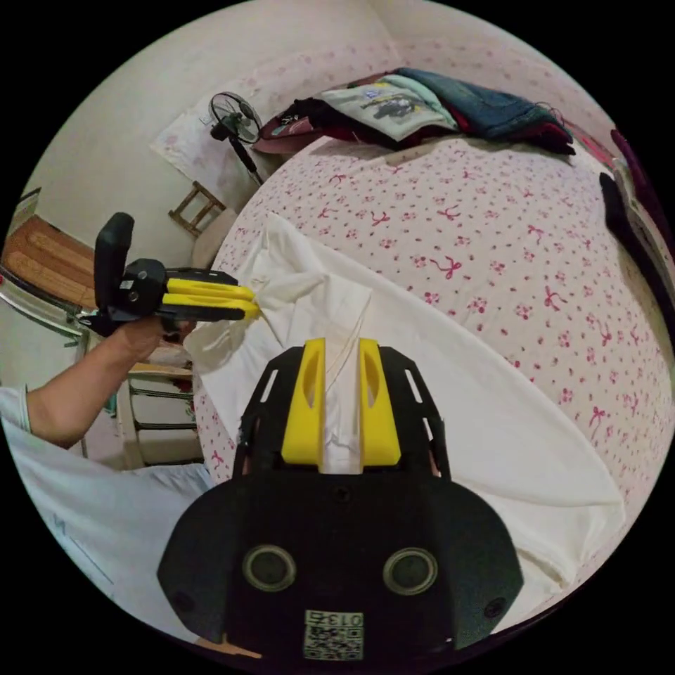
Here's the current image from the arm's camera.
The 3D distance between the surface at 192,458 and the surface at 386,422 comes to 0.611 m.
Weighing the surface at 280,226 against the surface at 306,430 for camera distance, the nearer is the surface at 306,430.
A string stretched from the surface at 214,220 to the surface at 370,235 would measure 1.315 m.
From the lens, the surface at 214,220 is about 0.969 m away.
